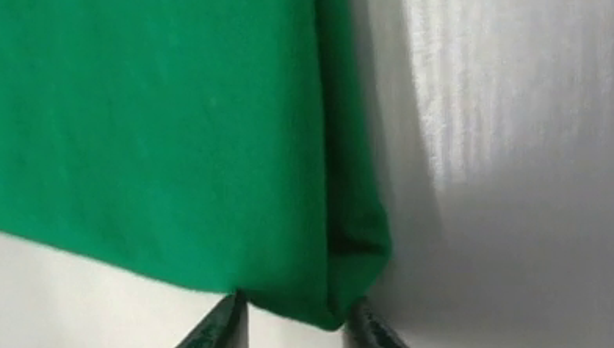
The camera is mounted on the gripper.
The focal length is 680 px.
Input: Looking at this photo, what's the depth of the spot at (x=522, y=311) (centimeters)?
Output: 12.4 centimeters
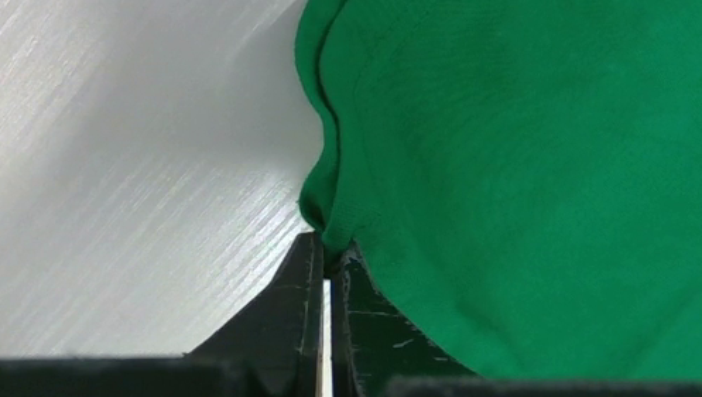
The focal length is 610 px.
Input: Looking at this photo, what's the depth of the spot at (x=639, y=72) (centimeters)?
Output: 18.3 centimeters
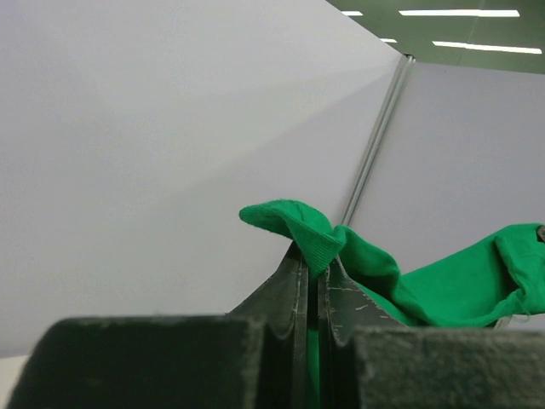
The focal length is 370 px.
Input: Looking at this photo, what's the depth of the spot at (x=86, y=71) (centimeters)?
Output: 68.9 centimeters
